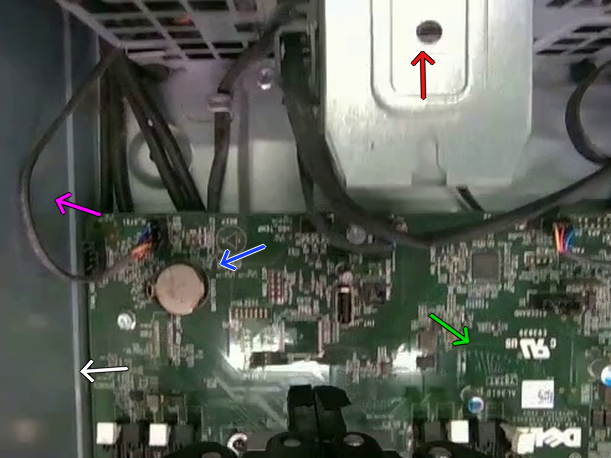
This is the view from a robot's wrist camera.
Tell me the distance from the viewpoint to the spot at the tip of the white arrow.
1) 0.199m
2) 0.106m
1) 0.199m
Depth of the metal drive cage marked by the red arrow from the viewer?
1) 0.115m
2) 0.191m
1) 0.115m
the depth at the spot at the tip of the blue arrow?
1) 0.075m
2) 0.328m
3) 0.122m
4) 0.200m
4) 0.200m
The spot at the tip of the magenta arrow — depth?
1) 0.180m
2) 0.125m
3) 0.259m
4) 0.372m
1) 0.180m
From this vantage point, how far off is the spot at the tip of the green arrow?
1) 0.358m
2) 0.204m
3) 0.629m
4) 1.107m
2) 0.204m
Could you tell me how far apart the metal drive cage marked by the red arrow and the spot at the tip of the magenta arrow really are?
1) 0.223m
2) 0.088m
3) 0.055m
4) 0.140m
4) 0.140m
